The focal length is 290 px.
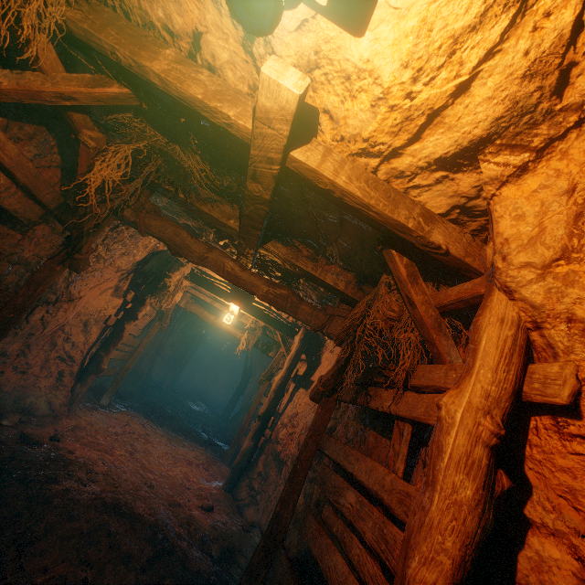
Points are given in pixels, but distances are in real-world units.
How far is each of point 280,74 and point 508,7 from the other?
118cm

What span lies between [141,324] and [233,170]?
7874 millimetres

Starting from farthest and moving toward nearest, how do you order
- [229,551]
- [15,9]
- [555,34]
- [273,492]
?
1. [273,492]
2. [229,551]
3. [15,9]
4. [555,34]

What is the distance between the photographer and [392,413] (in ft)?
9.41

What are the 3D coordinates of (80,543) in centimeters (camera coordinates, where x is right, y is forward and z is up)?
(-239, 330, -283)

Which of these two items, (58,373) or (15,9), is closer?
(15,9)

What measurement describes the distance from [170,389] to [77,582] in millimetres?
17033

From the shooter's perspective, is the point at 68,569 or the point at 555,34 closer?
the point at 555,34

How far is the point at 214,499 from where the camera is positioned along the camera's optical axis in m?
6.24

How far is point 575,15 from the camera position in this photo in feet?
4.58

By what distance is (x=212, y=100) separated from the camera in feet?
7.43

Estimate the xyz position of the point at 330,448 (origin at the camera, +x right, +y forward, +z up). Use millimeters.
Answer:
(469, 3615, -1926)

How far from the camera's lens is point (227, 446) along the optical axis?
11797 mm

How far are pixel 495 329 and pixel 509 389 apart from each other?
0.37m

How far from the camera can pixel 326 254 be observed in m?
4.34

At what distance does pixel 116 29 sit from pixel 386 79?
6.82 feet

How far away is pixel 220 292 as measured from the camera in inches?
324

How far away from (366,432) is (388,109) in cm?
358

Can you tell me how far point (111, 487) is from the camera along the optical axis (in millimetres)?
4488

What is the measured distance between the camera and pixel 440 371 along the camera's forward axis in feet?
8.32

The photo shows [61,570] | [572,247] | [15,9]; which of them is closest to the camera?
[572,247]

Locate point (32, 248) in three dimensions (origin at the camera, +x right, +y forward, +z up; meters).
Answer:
(-3.55, 3.99, 0.60)

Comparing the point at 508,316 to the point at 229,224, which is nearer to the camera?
the point at 508,316
